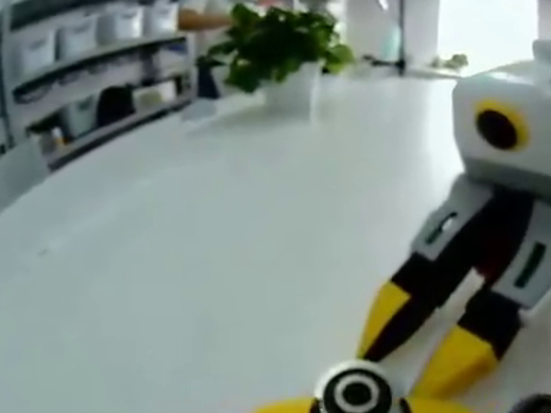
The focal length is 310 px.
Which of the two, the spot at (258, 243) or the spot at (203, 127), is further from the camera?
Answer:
the spot at (203, 127)
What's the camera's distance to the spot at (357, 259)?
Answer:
223 mm
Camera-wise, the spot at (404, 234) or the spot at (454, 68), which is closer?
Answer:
the spot at (404, 234)
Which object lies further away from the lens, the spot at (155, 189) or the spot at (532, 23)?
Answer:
the spot at (532, 23)
